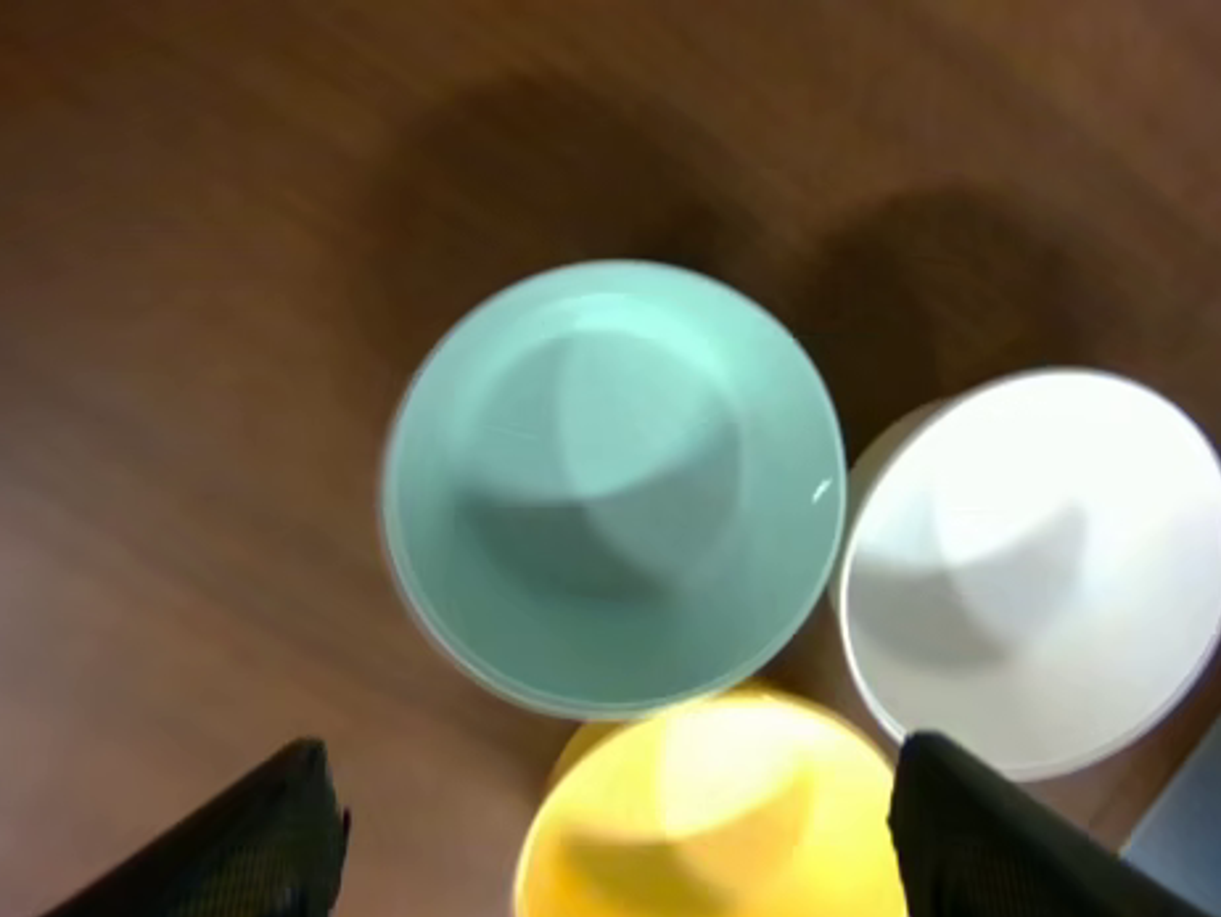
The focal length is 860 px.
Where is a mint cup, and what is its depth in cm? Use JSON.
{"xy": [614, 466], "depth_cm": 27.0}
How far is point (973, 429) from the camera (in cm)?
28.1
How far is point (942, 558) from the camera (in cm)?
29.0
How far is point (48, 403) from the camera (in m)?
0.248
